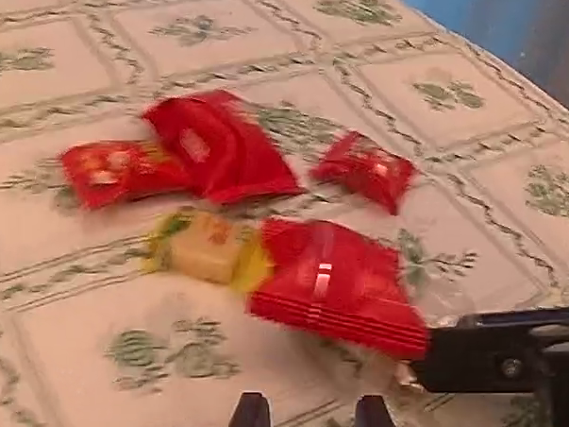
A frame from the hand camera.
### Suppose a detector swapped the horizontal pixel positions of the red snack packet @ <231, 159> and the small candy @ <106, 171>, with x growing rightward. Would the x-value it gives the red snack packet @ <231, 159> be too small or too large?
Too small.

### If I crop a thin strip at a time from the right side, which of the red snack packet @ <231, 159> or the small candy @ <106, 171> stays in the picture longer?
The small candy.

